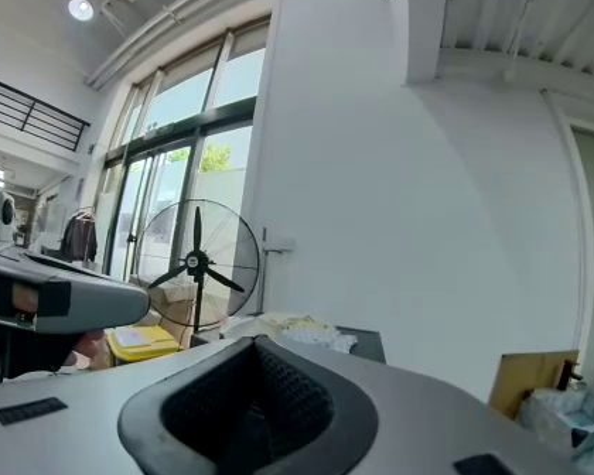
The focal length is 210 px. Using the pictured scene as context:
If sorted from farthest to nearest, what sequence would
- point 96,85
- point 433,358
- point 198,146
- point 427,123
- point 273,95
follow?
point 96,85 > point 198,146 > point 273,95 > point 427,123 > point 433,358

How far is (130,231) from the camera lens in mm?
2052

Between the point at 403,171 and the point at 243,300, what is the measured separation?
1.154 metres

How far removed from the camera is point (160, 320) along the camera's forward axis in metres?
1.283

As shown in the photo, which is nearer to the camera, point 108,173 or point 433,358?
point 433,358

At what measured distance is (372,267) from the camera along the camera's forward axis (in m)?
1.141

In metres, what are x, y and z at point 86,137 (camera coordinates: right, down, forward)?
(-3.759, -1.829, 2.557)

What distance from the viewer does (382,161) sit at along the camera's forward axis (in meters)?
1.181

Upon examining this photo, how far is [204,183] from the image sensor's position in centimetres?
186.9

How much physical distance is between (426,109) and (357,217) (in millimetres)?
816

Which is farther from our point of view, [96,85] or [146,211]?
[96,85]

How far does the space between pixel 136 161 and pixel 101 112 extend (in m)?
1.846

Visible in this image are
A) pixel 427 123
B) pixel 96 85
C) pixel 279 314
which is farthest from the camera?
pixel 96 85

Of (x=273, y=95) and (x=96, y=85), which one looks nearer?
(x=273, y=95)

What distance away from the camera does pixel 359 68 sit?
4.162 feet

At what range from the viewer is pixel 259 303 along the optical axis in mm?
1237

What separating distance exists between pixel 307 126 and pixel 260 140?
34.2 centimetres

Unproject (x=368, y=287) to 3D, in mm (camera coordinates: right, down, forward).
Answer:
(385, 268, 1135)

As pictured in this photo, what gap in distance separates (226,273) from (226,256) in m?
0.114

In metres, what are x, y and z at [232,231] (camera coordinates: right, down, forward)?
(-0.422, -0.041, 1.367)

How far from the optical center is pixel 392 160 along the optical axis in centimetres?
116.7

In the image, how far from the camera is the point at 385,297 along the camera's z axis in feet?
3.630

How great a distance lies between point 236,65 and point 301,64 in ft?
3.665
